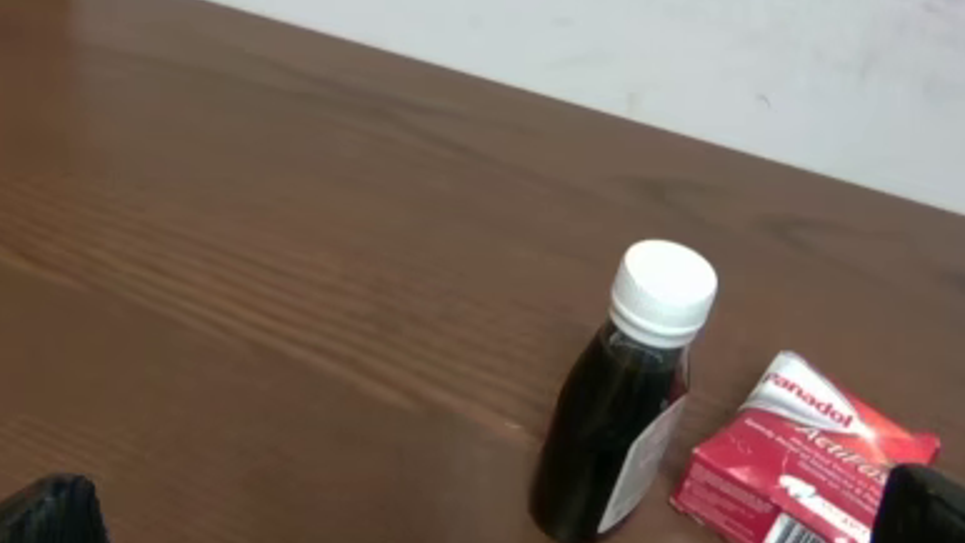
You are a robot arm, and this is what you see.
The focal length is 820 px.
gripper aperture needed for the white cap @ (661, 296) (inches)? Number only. 1.1
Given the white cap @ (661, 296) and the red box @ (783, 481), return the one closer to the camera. white cap
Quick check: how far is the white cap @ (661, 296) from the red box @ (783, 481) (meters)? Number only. 0.100
